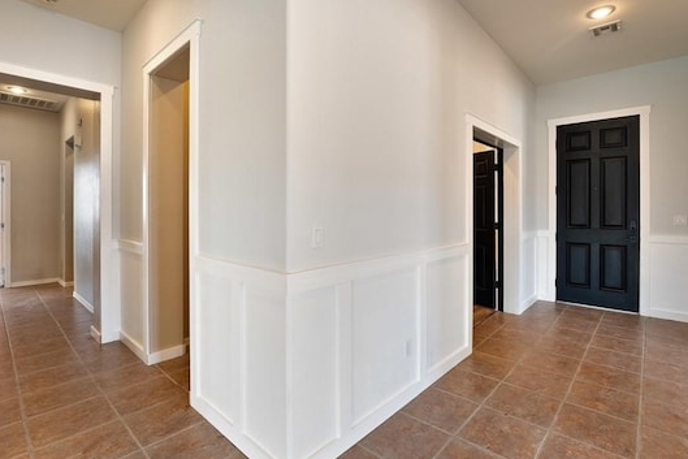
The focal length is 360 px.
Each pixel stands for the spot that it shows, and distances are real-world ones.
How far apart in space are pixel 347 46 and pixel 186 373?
2.59 m

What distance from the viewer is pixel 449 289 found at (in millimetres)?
2801

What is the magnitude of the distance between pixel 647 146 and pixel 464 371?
355 centimetres

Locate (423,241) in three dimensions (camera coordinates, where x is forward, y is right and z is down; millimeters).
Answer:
(2491, 562, 78)

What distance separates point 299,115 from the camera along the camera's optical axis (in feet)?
5.41

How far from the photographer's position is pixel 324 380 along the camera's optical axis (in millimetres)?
1816

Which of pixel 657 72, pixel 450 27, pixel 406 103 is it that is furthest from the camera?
pixel 657 72

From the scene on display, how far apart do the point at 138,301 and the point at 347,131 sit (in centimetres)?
245

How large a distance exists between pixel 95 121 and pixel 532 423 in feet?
14.7

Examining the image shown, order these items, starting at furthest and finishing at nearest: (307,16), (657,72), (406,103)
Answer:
(657,72) → (406,103) → (307,16)

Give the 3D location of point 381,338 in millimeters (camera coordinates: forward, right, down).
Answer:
(2145, 229, 645)

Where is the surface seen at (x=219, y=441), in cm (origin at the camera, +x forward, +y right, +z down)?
(202, -67, 115)

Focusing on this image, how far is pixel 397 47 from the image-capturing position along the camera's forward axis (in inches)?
86.9

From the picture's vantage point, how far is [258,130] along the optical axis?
1780mm

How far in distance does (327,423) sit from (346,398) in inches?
6.0

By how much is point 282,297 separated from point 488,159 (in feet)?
12.2

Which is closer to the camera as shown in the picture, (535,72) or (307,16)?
(307,16)

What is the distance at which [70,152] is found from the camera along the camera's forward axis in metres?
5.98

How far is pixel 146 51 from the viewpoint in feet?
9.52

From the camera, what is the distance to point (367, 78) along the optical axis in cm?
200

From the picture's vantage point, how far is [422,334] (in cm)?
248

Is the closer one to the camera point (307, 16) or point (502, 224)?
point (307, 16)

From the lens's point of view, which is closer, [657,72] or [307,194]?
[307,194]
